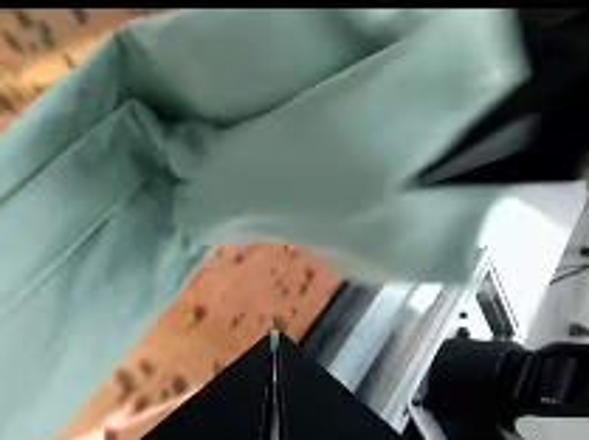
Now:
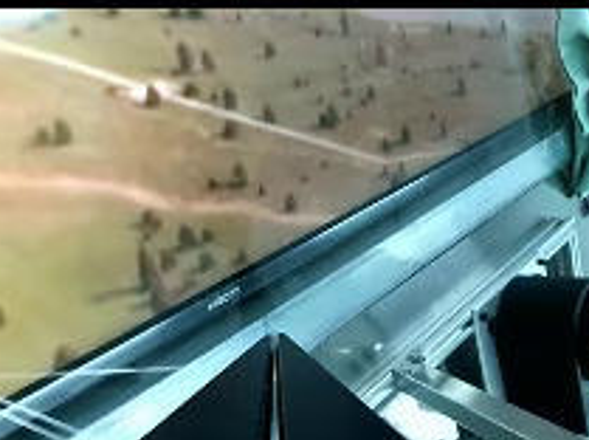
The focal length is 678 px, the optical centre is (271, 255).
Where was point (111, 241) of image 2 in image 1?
out of view
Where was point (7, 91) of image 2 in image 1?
out of view
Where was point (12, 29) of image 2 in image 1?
out of view
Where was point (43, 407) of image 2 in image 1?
out of view
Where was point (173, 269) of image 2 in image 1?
out of view
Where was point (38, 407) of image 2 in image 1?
out of view
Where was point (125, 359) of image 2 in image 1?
out of view
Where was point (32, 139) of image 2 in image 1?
out of view
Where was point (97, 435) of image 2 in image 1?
out of view
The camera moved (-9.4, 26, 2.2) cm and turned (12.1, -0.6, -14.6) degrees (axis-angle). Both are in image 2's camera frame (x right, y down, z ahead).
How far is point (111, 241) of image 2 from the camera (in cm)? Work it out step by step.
Match in image 1: out of view, so can't triangulate
Depth by eye ≈ 35.3 cm
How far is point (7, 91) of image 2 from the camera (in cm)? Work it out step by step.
Match in image 1: out of view, so can't triangulate
Depth by eye ≈ 31.0 cm
